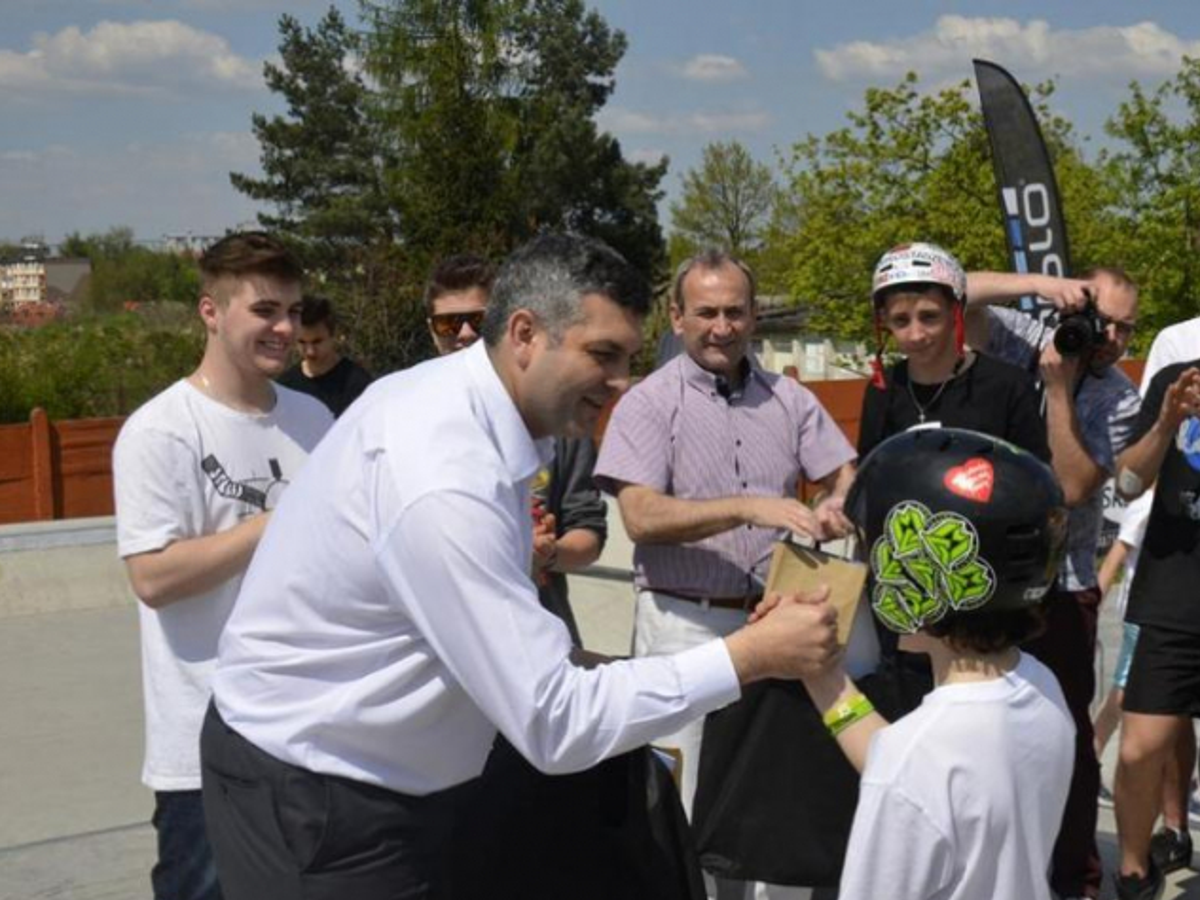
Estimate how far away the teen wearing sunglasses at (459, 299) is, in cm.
477.3
